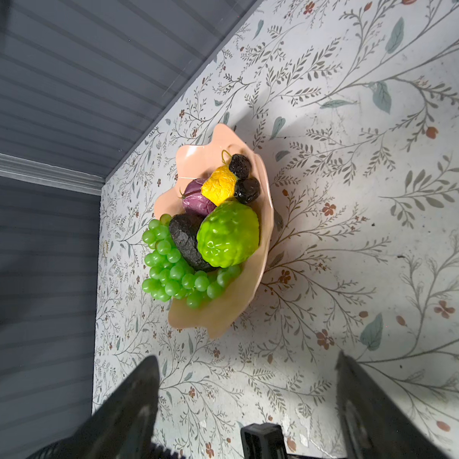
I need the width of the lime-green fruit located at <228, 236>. Approx. 0.076 meters
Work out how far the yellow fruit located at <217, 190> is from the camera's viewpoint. Approx. 0.316 meters
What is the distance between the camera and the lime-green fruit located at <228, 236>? Approx. 0.278 meters
